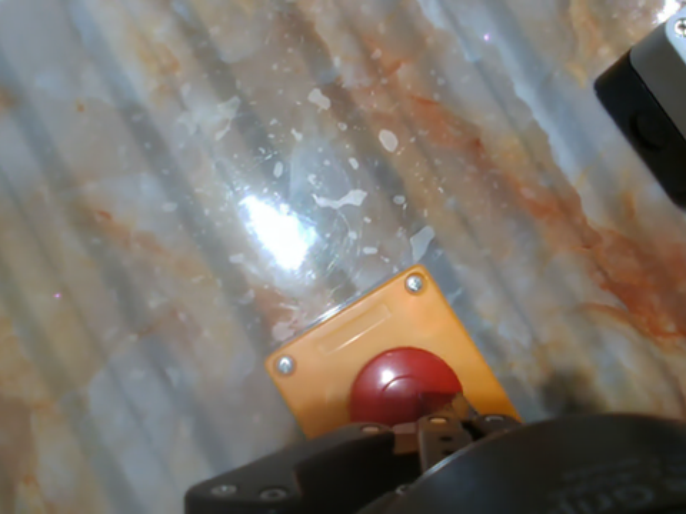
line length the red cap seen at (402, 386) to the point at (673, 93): 17.6 cm
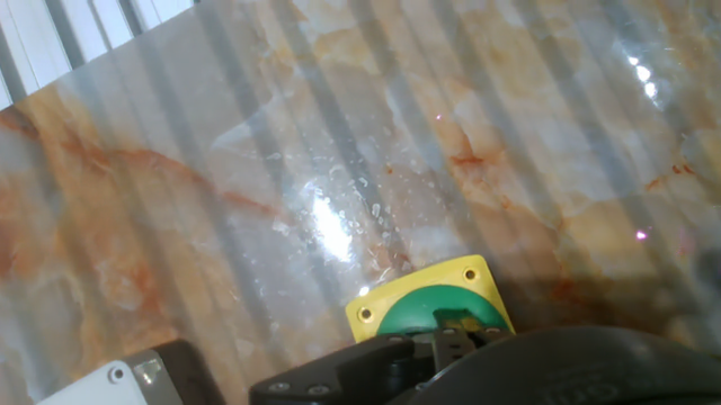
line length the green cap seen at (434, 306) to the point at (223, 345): 16.3 cm
